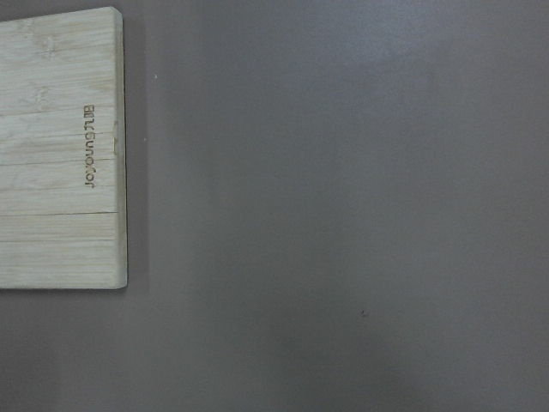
[request] Roughly how far is the spot at pixel (75, 103) from the spot at pixel (55, 148) in the actual scene (inches)? Just the number.
[reply] 1.7
[request] Depth reading at the spot at pixel (51, 346) (inches)? Just the number.
[reply] 14.1
[request] i need the depth for the spot at pixel (285, 392)
(in inches) Just the number.
[reply] 12.6
[request] Determine whether the spot at pixel (75, 103) is located at a distance greater than 9 in from the camera. Return a boolean.
[reply] True
[request] the depth at the spot at pixel (215, 221) (inches)? Just the number.
[reply] 13.2
[request] Can you tell how far the spot at pixel (220, 159) is from the camera (inches)? Just the number.
[reply] 13.2
[request] Need depth of the spot at pixel (252, 360) from the camera. (in inches) Just the number.
[reply] 12.8
[request] How far is the spot at pixel (55, 148) from where the picture was taken (inches)? Just the number.
[reply] 13.5
